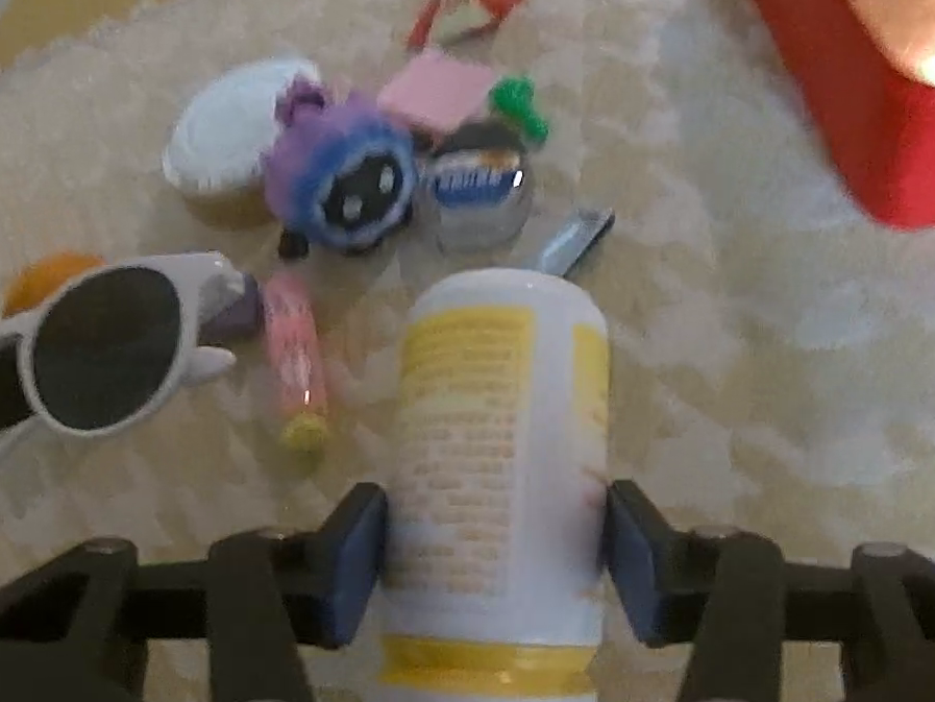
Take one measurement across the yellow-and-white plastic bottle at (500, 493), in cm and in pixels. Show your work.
Real size ≈ 3.7 cm
Edge pixels: (389, 485), (605, 501)
Size in pixels = √((605 - 389)² + (501 - 485)²) = 217 px
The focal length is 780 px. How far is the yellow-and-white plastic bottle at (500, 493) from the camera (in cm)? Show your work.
Distance = focal length · real size / size in pixels = 780 · 3.7 / 217 = 13.3 cm
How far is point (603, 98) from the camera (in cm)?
28.6
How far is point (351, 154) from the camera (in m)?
0.238
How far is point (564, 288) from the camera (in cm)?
14.2
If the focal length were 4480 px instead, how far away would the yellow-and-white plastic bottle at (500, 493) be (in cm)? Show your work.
Distance = focal length · real size / size in pixels = 4480 · 3.7 / 217 = 76.4 cm
